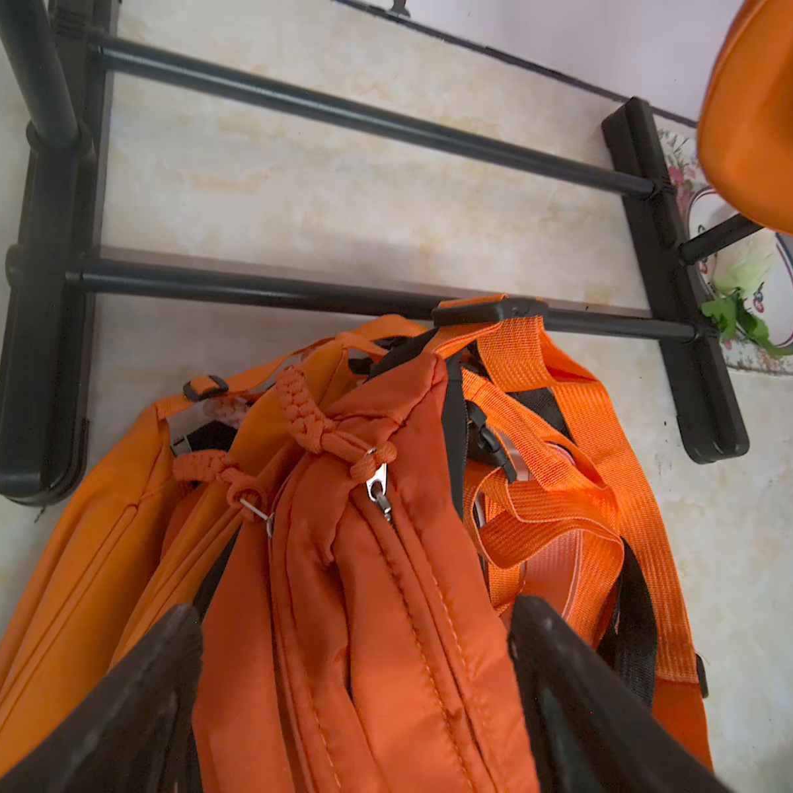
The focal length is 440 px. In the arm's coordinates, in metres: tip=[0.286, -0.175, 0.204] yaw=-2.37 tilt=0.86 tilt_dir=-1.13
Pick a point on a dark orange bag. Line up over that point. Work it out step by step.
Dark orange bag: pixel (371, 584)
Going straight down, the gripper lands at: (290, 601)
Gap right in the image ≈ 0.024 m
Gap up in the image ≈ 0.005 m
Image right, in the arm's axes = (cos(yaw), sin(yaw)) = (cos(-2.37), sin(-2.37)) = (-0.717, -0.697)
Image up, in the arm's axes = (-sin(yaw), cos(yaw)) = (0.697, -0.717)
Move = gap right × image right + gap up × image up = 0.024 × (-0.717, -0.697) + 0.005 × (0.697, -0.717) = (-0.014, -0.020) m
Target = tip + move = (0.286, -0.175) + (-0.014, -0.020) = (0.272, -0.195) m
Length of the move = √((-0.014)² + (-0.020)²) = 0.024 m
Lined up before moving (within 0.02 m)? 0.024 ≥ 0.02, so no
